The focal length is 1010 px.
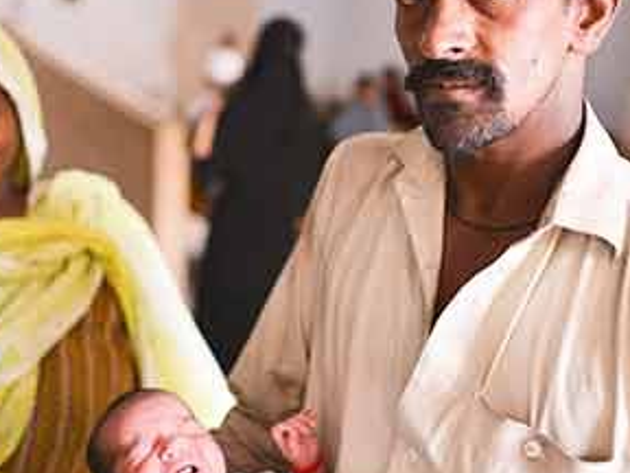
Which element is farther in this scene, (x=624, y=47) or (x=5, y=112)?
(x=624, y=47)

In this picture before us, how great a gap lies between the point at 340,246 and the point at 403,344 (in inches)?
6.9

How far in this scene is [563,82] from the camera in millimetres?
1082

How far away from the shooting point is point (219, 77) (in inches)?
289

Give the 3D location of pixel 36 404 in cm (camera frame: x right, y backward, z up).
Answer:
(-46, -170, -28)

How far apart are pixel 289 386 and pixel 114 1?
844 centimetres

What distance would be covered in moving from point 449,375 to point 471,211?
216 millimetres

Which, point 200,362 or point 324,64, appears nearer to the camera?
point 200,362

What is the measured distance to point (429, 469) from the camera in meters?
1.08

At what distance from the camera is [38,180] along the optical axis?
197cm

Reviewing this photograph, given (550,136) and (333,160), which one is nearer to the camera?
(550,136)

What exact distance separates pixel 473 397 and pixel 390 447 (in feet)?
0.42

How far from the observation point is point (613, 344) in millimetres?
981

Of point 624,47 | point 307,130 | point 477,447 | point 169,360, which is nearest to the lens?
point 477,447

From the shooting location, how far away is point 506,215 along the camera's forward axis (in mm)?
1163

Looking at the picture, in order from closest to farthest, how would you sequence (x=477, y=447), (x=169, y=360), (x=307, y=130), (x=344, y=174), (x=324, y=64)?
(x=477, y=447) < (x=344, y=174) < (x=169, y=360) < (x=307, y=130) < (x=324, y=64)

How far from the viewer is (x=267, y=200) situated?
3997 millimetres

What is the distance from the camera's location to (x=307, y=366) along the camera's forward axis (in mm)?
1364

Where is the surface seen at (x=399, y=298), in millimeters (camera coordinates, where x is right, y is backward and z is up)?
(96, -1162, -71)

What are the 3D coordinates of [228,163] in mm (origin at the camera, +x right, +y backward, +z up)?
(-342, -4006, 291)

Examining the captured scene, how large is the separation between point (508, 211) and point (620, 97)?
6.08 metres

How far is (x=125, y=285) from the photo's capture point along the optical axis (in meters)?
1.75

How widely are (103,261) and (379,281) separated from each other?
2.41 ft
